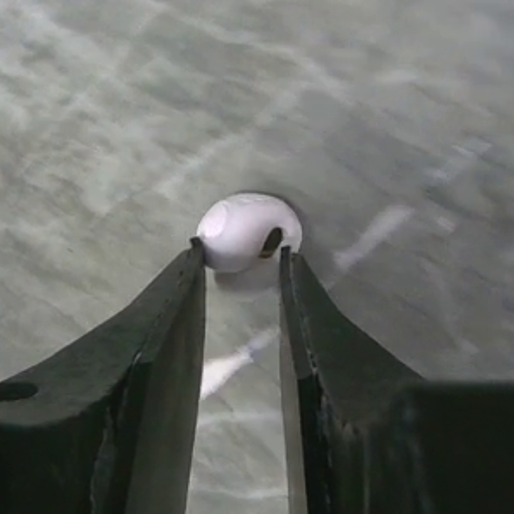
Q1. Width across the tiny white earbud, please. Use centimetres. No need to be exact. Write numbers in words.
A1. Two centimetres.

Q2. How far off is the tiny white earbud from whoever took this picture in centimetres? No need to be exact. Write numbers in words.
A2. Fifteen centimetres.

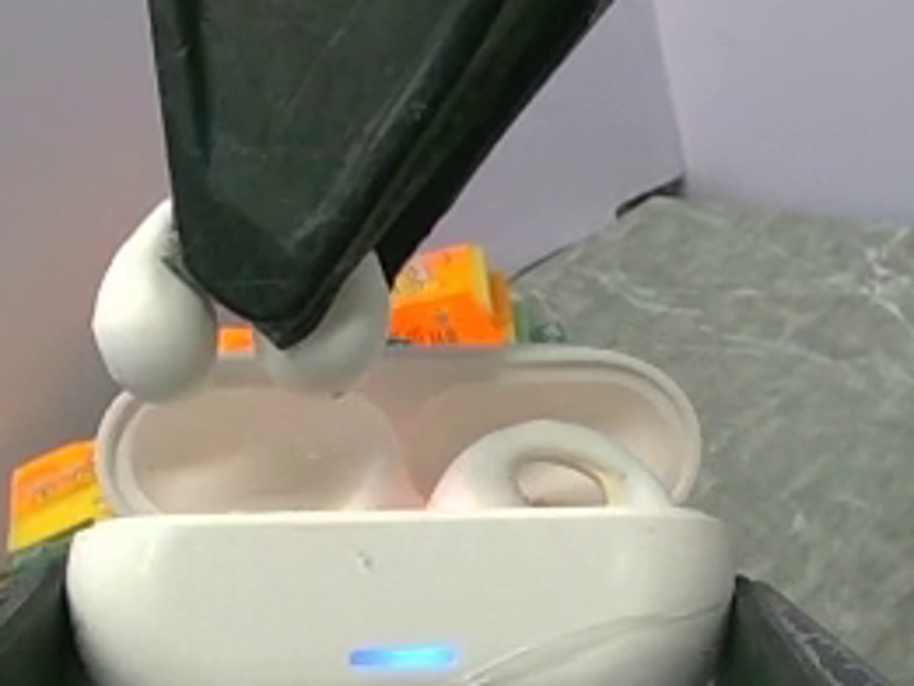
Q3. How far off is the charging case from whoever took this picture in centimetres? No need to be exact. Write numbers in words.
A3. Thirteen centimetres.

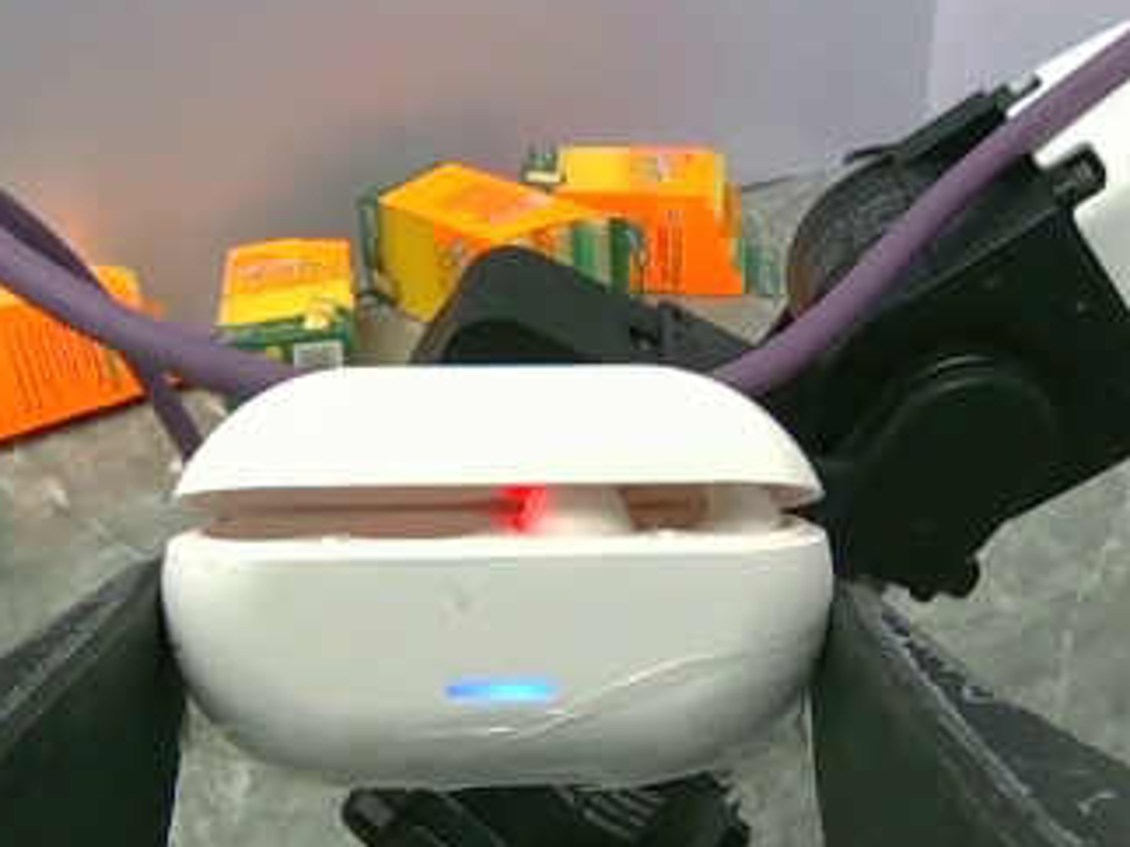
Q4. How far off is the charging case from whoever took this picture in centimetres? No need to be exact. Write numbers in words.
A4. Thirteen centimetres.

